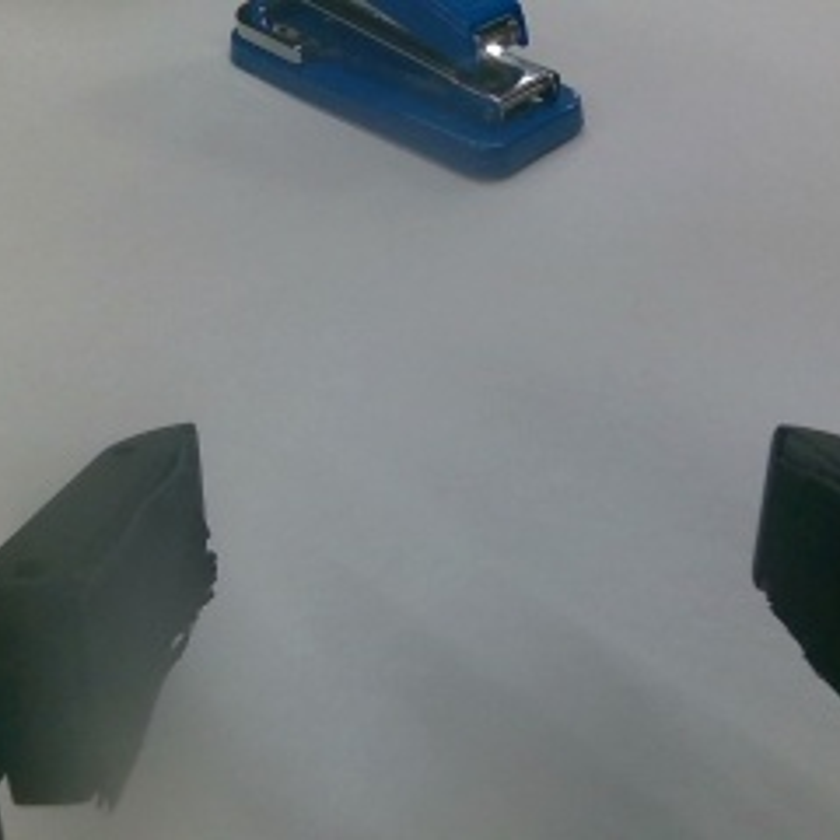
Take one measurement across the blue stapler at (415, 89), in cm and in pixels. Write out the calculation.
Physical size: about 9.5 cm
Endpoints: (285, 89), (568, 89)
Size in pixels = 568 - 285 = 283 px
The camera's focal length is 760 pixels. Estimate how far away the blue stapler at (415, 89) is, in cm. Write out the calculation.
Depth = focal length * physical size / size in pixels = 760 * 9.5 / 283 = 25.5 cm
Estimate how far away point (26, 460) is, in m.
0.16
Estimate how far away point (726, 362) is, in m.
0.17
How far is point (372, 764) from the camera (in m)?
0.12
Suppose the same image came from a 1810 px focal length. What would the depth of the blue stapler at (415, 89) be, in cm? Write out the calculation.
Depth = focal length * physical size / size in pixels = 1810 * 9.5 / 283 = 60.8 cm
